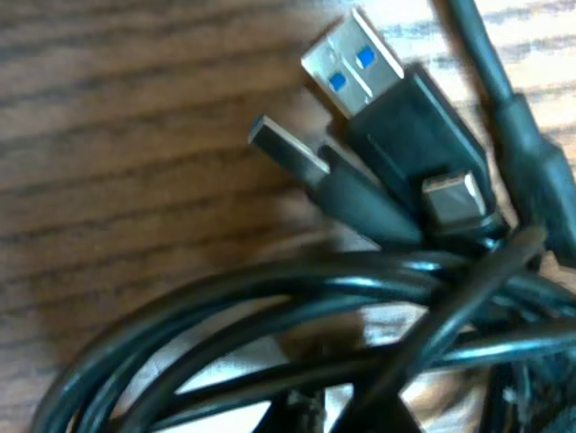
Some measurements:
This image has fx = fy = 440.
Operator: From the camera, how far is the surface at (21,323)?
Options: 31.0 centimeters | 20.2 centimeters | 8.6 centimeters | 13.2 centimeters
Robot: 8.6 centimeters
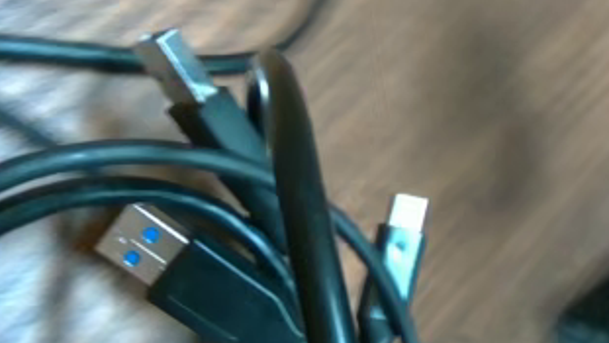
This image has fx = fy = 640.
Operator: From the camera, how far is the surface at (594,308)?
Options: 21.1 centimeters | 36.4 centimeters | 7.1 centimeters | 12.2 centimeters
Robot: 12.2 centimeters
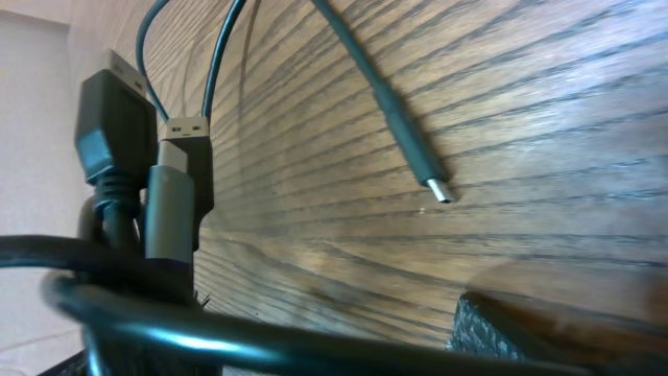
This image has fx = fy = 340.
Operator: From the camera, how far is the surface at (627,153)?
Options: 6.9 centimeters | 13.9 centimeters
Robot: 6.9 centimeters
